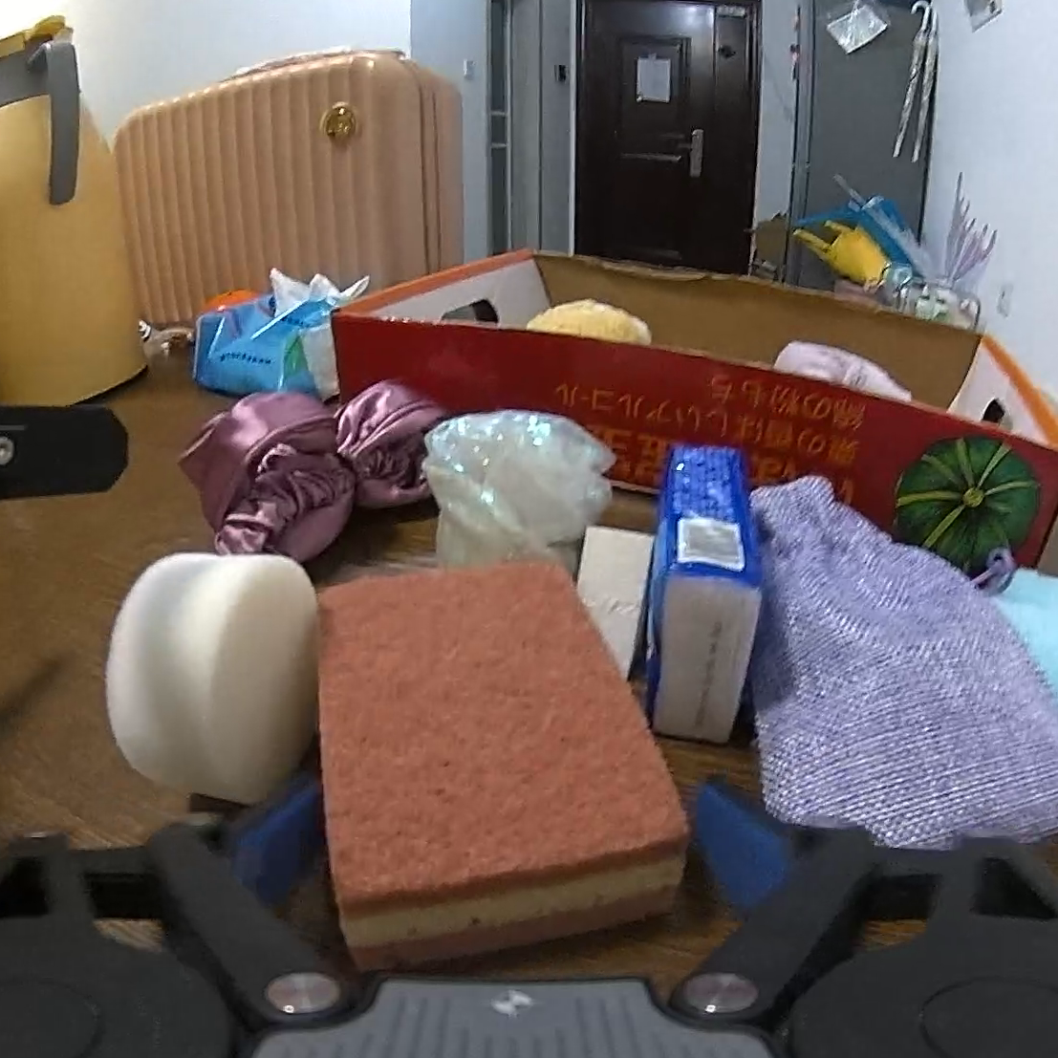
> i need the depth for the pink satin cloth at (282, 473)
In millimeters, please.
243 mm
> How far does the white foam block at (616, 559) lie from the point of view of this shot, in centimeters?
20.3 cm
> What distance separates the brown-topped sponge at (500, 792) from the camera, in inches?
4.8 in
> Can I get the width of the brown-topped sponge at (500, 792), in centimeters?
6.1 cm
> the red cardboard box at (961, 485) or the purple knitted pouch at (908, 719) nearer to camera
the purple knitted pouch
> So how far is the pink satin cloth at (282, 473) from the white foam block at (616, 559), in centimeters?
12.5 cm
